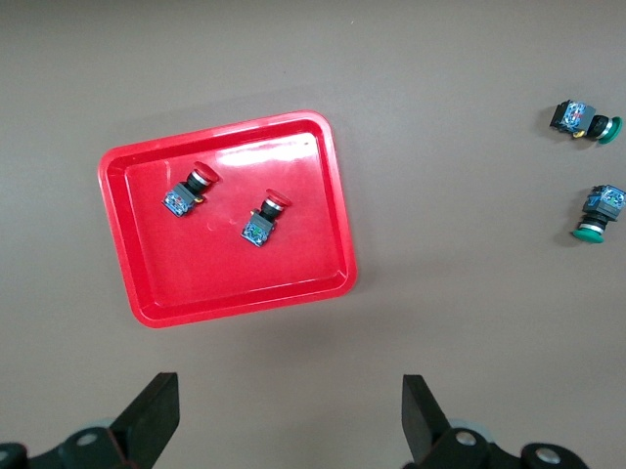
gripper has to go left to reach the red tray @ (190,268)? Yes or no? yes
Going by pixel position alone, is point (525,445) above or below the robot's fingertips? below
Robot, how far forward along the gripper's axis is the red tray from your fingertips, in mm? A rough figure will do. approx. 405 mm
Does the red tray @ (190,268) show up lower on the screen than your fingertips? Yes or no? no
